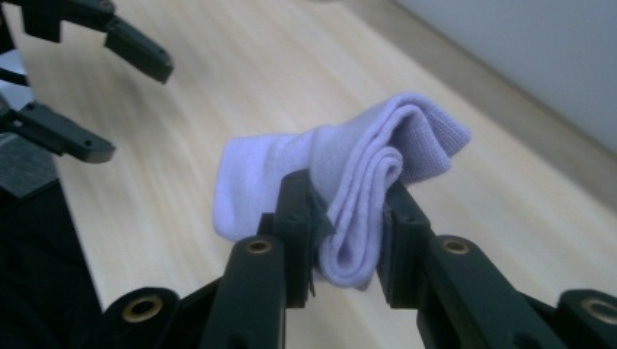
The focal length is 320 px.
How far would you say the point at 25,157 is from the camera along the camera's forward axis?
0.954 metres

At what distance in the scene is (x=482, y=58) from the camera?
20.6cm

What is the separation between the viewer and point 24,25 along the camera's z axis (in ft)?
0.556

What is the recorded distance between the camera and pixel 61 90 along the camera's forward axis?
9.42 inches

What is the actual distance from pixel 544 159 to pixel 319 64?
0.503 ft

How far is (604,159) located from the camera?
177 mm

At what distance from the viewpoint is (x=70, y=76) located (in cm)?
24.5

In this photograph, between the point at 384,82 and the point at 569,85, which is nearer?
the point at 569,85

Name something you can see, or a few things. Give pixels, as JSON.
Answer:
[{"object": "folded lilac sock", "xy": [348, 175]}]

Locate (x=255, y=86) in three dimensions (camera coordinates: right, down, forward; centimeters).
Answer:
(-3.7, -6.2, 22.4)

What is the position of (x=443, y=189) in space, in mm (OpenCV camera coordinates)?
(76, 9, 179)

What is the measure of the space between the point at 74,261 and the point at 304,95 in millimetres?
268

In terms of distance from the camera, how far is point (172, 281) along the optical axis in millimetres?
172

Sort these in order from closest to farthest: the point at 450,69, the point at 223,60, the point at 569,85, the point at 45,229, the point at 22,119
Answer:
1. the point at 22,119
2. the point at 569,85
3. the point at 450,69
4. the point at 223,60
5. the point at 45,229

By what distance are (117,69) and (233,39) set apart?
0.305 feet

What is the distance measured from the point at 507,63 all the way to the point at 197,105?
0.664ft

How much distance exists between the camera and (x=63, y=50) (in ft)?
0.846

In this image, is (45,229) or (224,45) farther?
(45,229)
